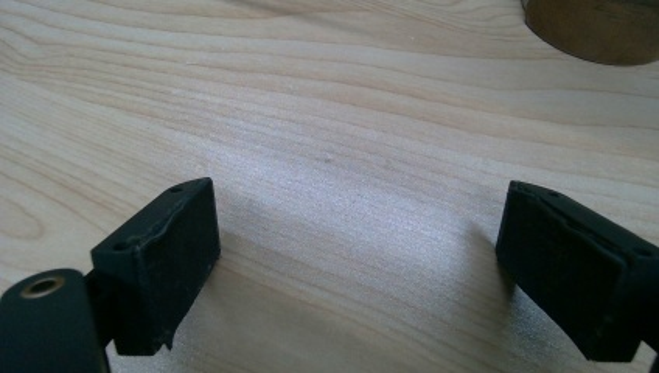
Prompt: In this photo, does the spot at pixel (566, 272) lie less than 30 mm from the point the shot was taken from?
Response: no

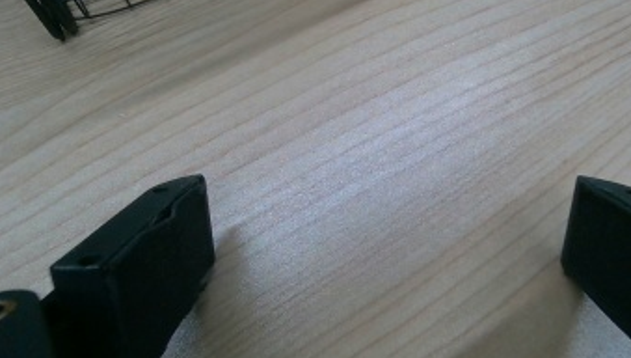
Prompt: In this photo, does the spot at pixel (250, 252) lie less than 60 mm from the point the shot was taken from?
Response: no

